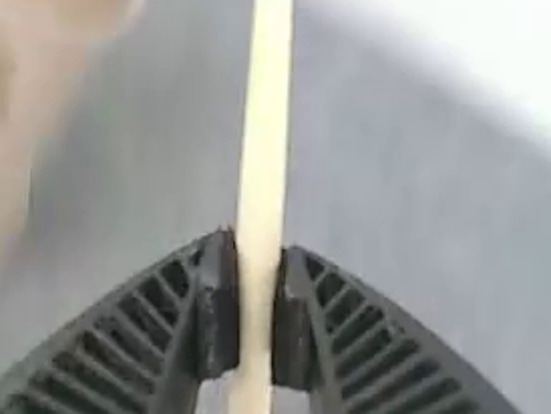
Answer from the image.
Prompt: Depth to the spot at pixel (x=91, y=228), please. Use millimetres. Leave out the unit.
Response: 377

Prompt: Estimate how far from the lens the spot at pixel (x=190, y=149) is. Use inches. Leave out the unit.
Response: 16.8

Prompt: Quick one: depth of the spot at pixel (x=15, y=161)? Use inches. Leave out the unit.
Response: 10.8

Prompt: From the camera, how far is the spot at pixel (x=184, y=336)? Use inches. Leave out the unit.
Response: 4.4

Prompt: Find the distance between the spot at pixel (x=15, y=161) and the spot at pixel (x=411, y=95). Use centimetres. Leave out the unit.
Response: 30.9

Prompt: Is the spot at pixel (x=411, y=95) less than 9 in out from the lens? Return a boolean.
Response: False

